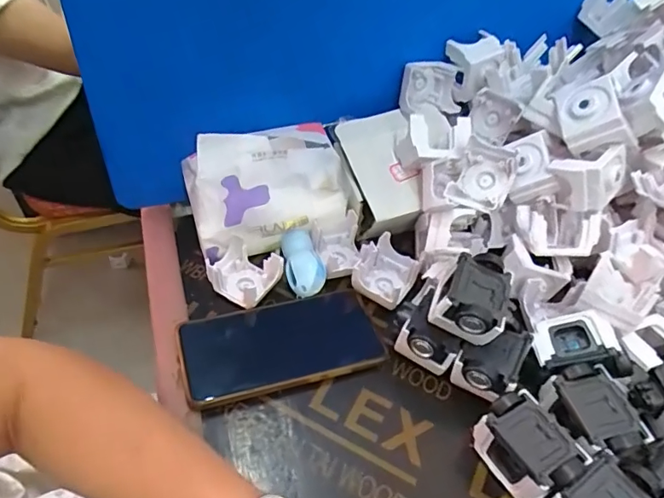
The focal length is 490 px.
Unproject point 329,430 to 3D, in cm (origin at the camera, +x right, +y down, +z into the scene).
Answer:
(-0.3, 13.5, 36.8)

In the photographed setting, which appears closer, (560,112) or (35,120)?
(560,112)

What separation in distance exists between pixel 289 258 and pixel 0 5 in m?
0.585

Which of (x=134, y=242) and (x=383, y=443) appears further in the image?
(x=134, y=242)

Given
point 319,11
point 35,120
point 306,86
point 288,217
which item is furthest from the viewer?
point 35,120

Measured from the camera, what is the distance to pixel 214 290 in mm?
440

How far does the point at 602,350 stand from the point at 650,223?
0.142 meters

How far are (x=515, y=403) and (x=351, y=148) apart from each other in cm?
27.3

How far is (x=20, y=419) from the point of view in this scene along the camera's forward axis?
0.933 ft

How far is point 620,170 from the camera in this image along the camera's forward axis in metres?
0.423

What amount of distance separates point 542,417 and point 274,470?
0.186m

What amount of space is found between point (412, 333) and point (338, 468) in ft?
0.366

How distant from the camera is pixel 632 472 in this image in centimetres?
32.6

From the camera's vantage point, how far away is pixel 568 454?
0.331 metres

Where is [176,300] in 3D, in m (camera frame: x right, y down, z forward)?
(-0.138, 0.046, 0.426)

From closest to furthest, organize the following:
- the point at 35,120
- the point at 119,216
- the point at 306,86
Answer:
the point at 306,86
the point at 35,120
the point at 119,216

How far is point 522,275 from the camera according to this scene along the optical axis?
443mm

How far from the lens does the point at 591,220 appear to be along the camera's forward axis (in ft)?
1.418

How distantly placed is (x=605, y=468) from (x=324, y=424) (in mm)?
182

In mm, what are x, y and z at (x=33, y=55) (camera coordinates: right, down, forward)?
(-453, -294, 706)

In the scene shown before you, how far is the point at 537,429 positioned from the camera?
1.131 feet

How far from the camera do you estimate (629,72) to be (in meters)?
0.464

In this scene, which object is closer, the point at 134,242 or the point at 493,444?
the point at 493,444
